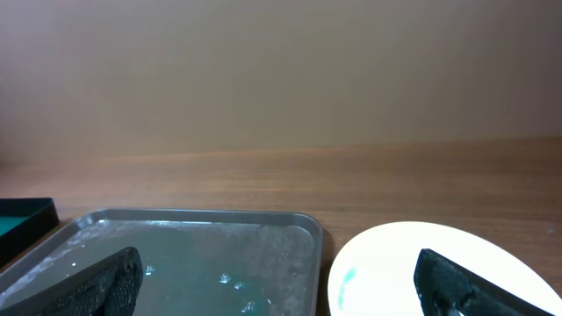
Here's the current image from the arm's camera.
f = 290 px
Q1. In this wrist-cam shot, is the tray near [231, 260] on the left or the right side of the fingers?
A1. Left.

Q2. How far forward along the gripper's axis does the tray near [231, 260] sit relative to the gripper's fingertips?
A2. 19.3 cm.

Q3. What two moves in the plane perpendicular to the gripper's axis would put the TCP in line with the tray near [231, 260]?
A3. 5.9 cm left, 19.0 cm down.

